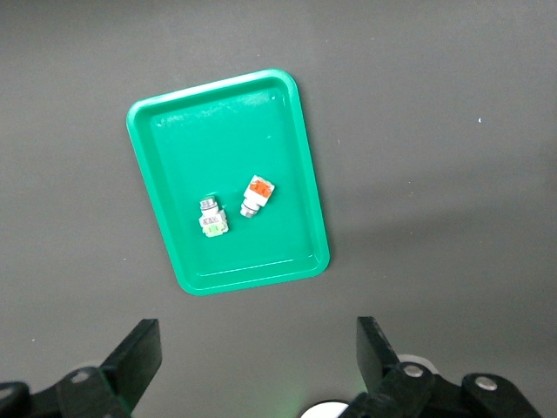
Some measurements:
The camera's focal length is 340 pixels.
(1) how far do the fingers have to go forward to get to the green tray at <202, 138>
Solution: ~15.2 in
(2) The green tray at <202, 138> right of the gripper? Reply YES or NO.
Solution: NO
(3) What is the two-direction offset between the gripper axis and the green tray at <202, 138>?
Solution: left: 4.6 in / up: 5.8 in
